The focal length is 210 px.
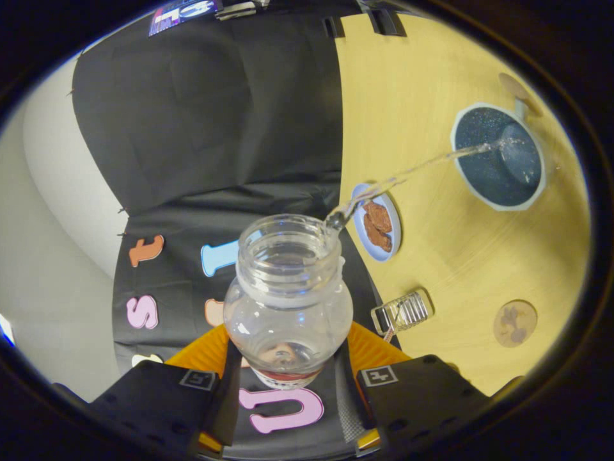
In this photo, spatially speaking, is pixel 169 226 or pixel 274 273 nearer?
pixel 274 273

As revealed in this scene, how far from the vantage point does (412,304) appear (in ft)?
1.003

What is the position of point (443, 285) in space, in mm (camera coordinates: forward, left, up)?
(275, -222, -98)

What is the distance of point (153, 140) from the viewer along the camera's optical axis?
747mm

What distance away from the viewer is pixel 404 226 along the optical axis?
371mm

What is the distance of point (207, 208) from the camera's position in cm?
102.2

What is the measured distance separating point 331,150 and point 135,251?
4.260 feet

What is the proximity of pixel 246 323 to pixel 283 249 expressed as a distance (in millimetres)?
42

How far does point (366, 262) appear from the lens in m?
0.607

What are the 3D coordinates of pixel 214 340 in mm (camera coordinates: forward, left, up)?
(97, 52, -73)

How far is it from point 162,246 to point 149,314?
441mm

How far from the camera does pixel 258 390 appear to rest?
46.6cm

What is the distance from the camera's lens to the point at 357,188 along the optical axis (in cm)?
47.7

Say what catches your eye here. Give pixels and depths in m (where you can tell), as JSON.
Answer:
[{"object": "cup", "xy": [498, 157]}, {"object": "bench", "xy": [451, 256], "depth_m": 0.252}]

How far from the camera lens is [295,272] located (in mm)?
73

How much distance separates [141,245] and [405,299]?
1362mm

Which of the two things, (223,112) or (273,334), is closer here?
(273,334)

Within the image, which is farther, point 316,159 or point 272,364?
point 316,159
